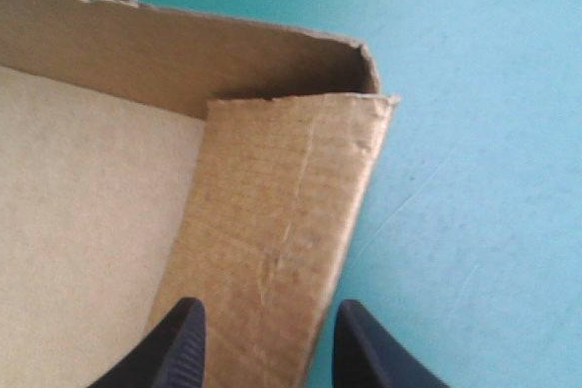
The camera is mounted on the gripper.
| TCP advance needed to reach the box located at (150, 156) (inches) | 6 |
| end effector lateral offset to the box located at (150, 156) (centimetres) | left by 6 |
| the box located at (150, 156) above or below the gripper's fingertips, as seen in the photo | above |
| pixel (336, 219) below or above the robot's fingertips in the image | above |
